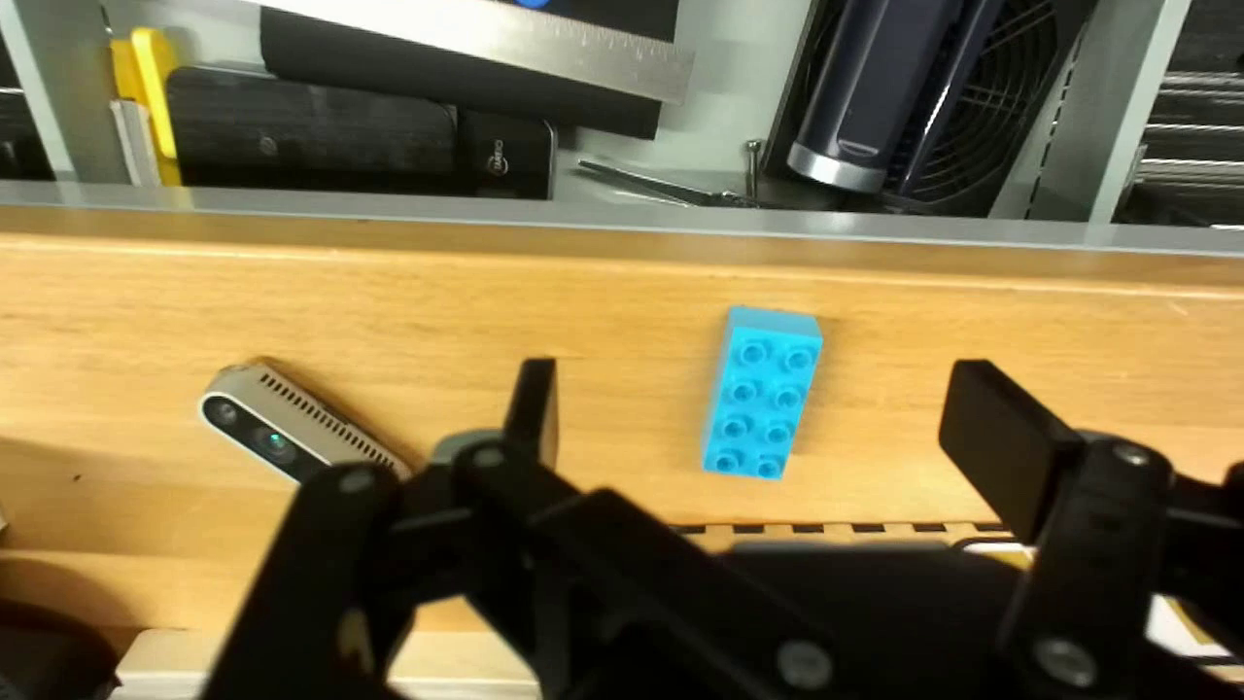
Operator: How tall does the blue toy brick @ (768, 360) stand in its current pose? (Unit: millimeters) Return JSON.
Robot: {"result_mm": 25}
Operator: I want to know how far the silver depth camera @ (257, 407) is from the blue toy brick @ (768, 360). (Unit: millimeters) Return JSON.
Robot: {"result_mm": 192}
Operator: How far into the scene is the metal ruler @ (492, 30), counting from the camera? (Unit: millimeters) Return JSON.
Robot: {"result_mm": 329}
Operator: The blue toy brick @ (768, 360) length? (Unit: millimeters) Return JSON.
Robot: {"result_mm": 66}
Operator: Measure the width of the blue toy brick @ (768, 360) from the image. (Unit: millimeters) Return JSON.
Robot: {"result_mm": 33}
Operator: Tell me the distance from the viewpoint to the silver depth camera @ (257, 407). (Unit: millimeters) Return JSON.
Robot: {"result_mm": 270}
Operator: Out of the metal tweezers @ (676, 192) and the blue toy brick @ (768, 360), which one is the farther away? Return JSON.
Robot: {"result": "metal tweezers"}
